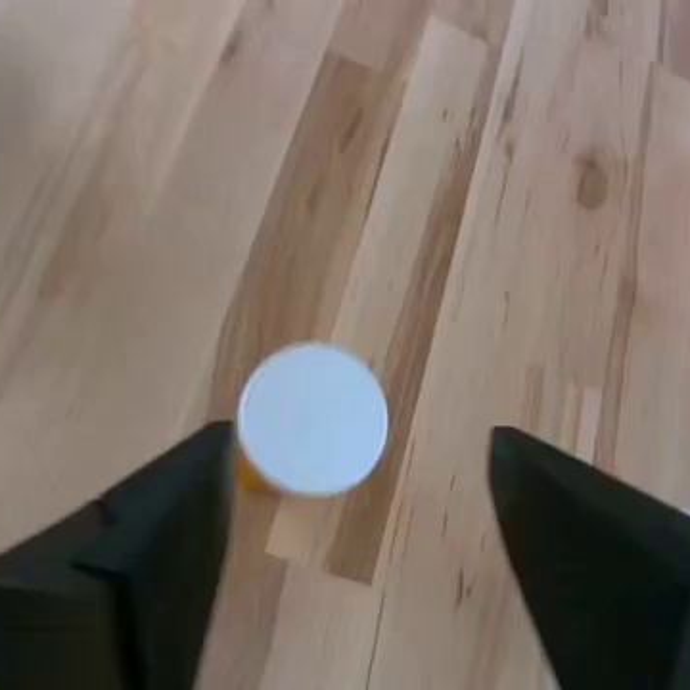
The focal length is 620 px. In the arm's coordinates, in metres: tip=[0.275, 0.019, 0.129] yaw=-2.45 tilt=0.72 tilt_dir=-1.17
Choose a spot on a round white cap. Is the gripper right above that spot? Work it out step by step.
Round white cap: pixel (313, 405)
Where the gripper would land: (288, 499)
Error right in the image ≈ 0.007 m
Error up in the image ≈ 0.027 m
Image right, in the arm's axes = (cos(yaw), sin(yaw)) = (cos(-2.45), sin(-2.45)) = (-0.770, -0.638)
Image up, in the arm's axes = (-sin(yaw), cos(yaw)) = (0.638, -0.770)
Move = error right · image right + error up · image up = 0.007 · (-0.770, -0.638) + 0.027 · (0.638, -0.770) = (0.012, -0.025) m
Goal = tip + move = (0.275, 0.019) + (0.012, -0.025) = (0.287, -0.006) m
Length of the move = √(0.012² + (-0.025)²) = 0.028 m
Lined up (within 0.02 m)? 0.028 ≥ 0.02, so no
